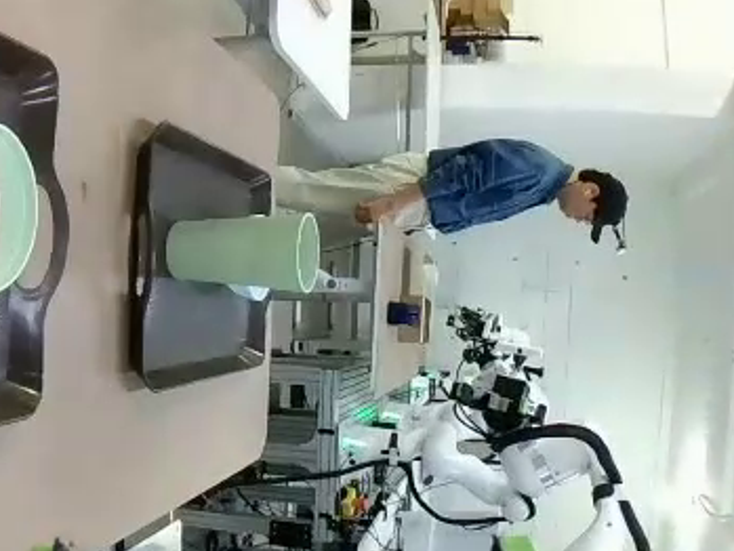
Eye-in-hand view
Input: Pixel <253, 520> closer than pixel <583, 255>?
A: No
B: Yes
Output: B
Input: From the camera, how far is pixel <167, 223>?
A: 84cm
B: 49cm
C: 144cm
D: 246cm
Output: A
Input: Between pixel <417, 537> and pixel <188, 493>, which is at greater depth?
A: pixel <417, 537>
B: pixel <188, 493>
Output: A
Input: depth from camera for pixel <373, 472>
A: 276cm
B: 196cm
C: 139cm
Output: A
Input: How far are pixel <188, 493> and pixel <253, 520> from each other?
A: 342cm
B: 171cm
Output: B
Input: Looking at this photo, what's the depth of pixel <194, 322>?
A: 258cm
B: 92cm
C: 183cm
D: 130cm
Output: B
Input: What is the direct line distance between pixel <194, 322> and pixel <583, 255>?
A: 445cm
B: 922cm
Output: A
